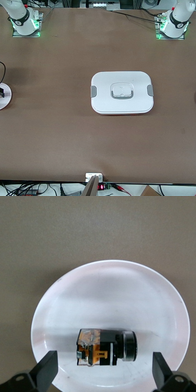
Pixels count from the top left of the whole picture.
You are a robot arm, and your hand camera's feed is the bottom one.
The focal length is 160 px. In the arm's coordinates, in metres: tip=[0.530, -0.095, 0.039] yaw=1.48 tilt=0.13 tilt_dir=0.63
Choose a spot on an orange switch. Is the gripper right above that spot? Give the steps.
Orange switch: pixel (106, 347)
Going straight down, the gripper lands at: (106, 350)
Error right in the image ≈ 0.000 m
Error up in the image ≈ 0.002 m
Image right, in the arm's axes = (cos(yaw), sin(yaw)) = (cos(1.48), sin(1.48)) = (0.091, 0.996)
Image up, in the arm's axes = (-sin(yaw), cos(yaw)) = (-0.996, 0.091)
Move = error right * image right + error up * image up = 0.000 * (0.091, 0.996) + 0.002 * (-0.996, 0.091) = (-0.002, 0.000) m
Goal = tip + move = (0.530, -0.095) + (-0.002, 0.000) = (0.528, -0.095) m
Distance to move = sqrt((-0.002)^2 + 0.000^2) = 0.002 m
Lined up (within 0.02 m)? 0.002 < 0.02, so yes
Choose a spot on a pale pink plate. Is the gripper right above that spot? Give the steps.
Pale pink plate: pixel (108, 288)
Going straight down, the gripper lands at: (106, 350)
Error right in the image ≈ 0.004 m
Error up in the image ≈ 0.063 m
Image right, in the arm's axes = (cos(yaw), sin(yaw)) = (cos(1.48), sin(1.48)) = (0.091, 0.996)
Image up, in the arm's axes = (-sin(yaw), cos(yaw)) = (-0.996, 0.091)
Move = error right * image right + error up * image up = 0.004 * (0.091, 0.996) + 0.063 * (-0.996, 0.091) = (-0.062, 0.010) m
Goal = tip + move = (0.530, -0.095) + (-0.062, 0.010) = (0.468, -0.085) m
Distance to move = sqrt((-0.062)^2 + 0.010^2) = 0.063 m
Lined up (within 0.02 m)? 0.063 >= 0.02, so no
